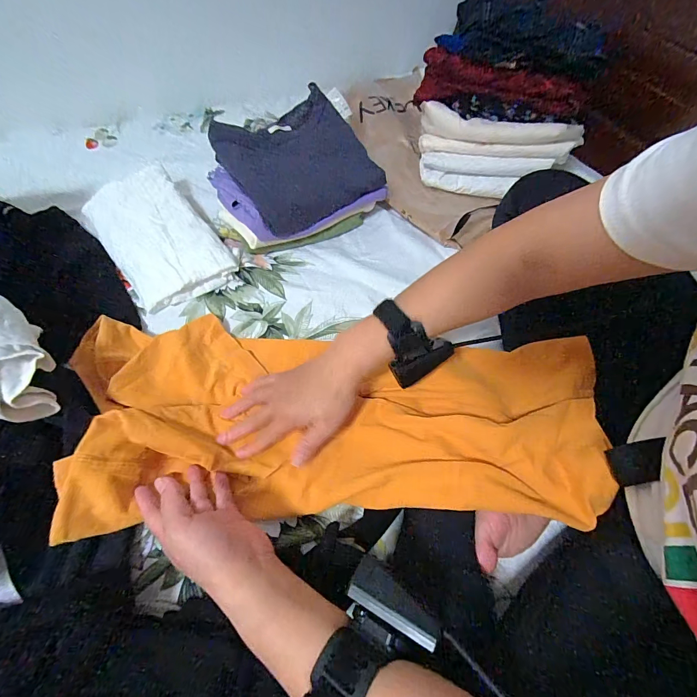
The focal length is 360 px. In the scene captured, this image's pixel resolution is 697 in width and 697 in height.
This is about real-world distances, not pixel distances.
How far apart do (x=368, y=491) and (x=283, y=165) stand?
0.476 metres

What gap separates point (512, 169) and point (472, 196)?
0.243 ft

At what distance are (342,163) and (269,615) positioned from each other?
1.854 ft

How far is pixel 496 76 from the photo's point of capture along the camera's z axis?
55.0cm

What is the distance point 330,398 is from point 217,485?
147 mm

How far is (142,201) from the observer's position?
0.548 m

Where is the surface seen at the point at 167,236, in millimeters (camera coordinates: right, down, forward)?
(-265, -164, 528)

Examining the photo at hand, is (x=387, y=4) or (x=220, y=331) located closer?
(x=220, y=331)

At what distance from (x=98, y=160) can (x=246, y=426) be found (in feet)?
2.043

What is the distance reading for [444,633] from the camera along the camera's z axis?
24.8 cm

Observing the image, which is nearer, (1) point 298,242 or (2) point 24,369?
(2) point 24,369

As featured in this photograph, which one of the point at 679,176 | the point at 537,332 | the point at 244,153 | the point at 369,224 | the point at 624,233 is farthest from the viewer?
the point at 369,224

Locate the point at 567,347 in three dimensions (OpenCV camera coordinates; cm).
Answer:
(26.6, -0.2, 43.7)

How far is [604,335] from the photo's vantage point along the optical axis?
426 millimetres

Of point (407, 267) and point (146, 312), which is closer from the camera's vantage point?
point (146, 312)

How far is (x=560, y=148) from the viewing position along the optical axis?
0.590 m

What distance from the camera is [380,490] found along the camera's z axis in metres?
0.369

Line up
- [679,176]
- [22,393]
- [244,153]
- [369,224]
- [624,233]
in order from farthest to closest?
[369,224], [244,153], [22,393], [624,233], [679,176]

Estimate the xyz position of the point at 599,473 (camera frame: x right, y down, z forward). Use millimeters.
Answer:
(255, 127, 366)

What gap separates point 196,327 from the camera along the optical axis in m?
0.471

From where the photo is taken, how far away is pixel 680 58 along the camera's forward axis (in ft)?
1.604

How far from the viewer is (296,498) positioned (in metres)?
0.372

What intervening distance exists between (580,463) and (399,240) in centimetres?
40.7
